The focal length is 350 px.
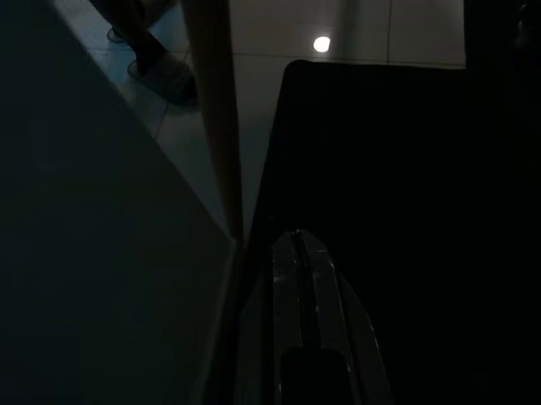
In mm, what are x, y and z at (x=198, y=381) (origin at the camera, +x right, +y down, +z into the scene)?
(-121, 288, 554)

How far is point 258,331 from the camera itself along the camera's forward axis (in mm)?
73

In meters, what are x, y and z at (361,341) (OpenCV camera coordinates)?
(0.018, 0.029, 0.072)

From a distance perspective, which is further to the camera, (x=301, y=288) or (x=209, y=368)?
(x=209, y=368)

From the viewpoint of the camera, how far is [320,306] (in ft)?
0.251

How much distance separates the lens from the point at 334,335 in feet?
0.233

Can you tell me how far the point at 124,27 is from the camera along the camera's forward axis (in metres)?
1.054

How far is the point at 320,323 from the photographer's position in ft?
0.240

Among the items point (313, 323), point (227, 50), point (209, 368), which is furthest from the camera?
point (209, 368)

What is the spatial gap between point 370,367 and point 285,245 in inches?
1.49

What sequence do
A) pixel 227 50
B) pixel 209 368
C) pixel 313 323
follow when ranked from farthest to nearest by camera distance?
pixel 209 368 > pixel 227 50 > pixel 313 323

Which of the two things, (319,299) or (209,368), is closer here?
(319,299)

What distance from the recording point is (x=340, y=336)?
7.1cm

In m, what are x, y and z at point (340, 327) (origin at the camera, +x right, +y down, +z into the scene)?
(0.014, 0.026, 0.073)

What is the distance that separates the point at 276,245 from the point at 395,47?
3.522ft

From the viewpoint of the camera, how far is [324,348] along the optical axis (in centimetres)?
6.8

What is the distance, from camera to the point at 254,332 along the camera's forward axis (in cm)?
7.4

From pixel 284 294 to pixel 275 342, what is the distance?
12 millimetres

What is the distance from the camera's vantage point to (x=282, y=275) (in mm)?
84

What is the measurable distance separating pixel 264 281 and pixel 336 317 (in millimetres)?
20
